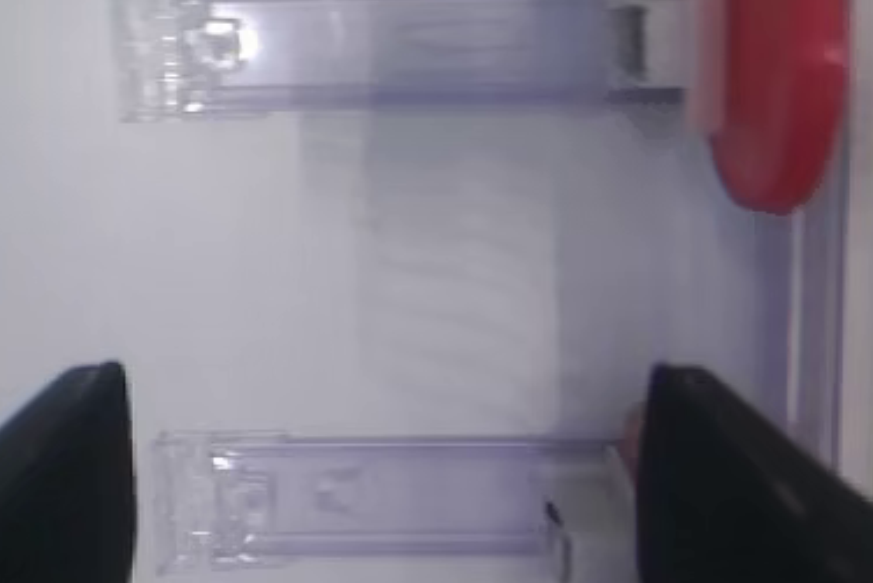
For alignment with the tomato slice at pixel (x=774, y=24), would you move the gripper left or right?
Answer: For the tomato slice at pixel (x=774, y=24), it's right.
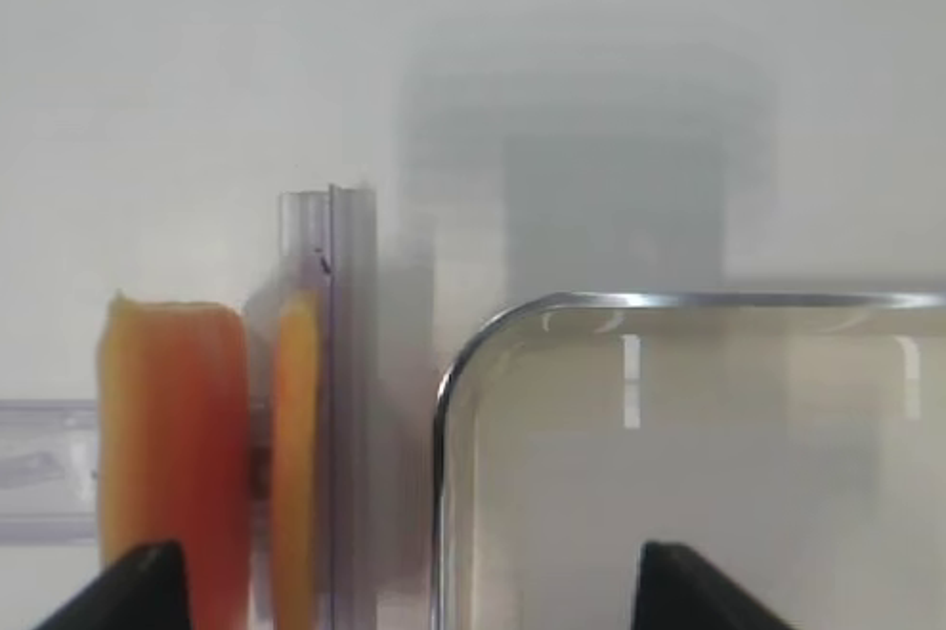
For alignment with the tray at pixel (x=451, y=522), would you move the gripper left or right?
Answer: For the tray at pixel (x=451, y=522), it's right.
